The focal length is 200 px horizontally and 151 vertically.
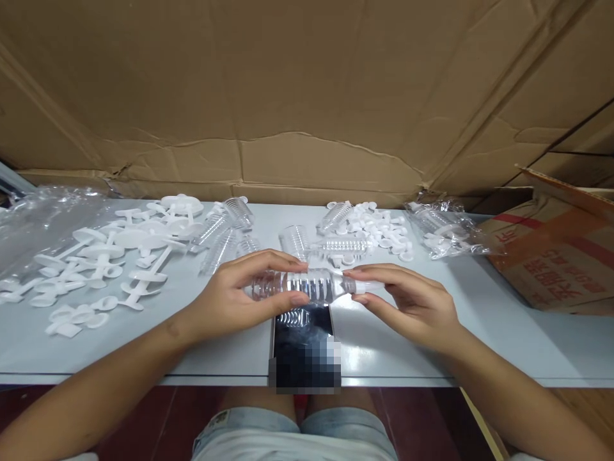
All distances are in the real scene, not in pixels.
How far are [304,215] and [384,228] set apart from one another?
16.8cm

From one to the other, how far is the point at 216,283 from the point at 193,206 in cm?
29.8

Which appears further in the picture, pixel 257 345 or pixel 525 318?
pixel 525 318

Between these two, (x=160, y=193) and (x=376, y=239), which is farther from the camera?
(x=160, y=193)

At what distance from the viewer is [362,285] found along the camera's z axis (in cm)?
18.1

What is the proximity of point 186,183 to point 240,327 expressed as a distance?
1.372ft

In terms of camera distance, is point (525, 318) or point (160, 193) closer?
point (525, 318)

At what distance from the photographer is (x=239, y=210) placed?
1.349 ft

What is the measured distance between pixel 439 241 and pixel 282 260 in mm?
345

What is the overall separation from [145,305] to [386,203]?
523 mm

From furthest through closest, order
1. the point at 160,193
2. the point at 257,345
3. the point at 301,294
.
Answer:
1. the point at 160,193
2. the point at 257,345
3. the point at 301,294

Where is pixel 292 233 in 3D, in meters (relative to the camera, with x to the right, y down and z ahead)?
(-0.027, 0.007, 0.358)

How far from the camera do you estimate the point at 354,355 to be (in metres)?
0.261

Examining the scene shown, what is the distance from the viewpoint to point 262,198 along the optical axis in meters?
0.458

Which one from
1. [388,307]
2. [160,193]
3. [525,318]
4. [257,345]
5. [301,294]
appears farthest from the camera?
[160,193]

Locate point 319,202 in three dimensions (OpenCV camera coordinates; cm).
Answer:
(2.8, -8.6, 47.3)

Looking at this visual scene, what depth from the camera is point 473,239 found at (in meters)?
0.415

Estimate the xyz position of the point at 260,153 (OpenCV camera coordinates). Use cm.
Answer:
(-9.1, -19.8, 38.7)

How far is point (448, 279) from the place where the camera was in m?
0.355

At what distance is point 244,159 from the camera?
1.295 feet

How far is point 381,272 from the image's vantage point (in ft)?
0.575

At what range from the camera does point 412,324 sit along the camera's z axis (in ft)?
0.585

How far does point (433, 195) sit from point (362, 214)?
6.80 inches
